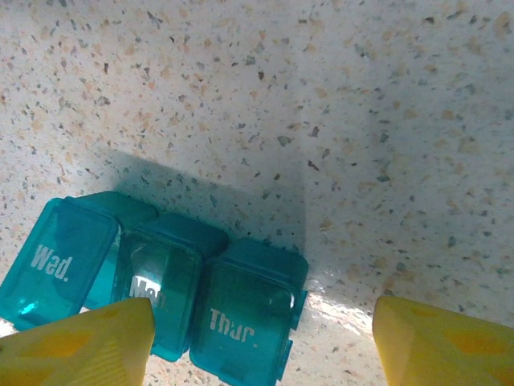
According to the camera on the gripper, do we move up or down to point at the pill box at pixel (161, 265)? Answer in JSON.
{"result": "up"}
How far do the fingertips need to slide left or right to match up with the pill box at pixel (161, 265), in centimeters? Answer in JSON. Positive means right.
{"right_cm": -3.0}
How far off is the pill box at pixel (161, 265) from whoever took this picture, in centimeters? Answer in JSON.
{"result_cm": 9.3}
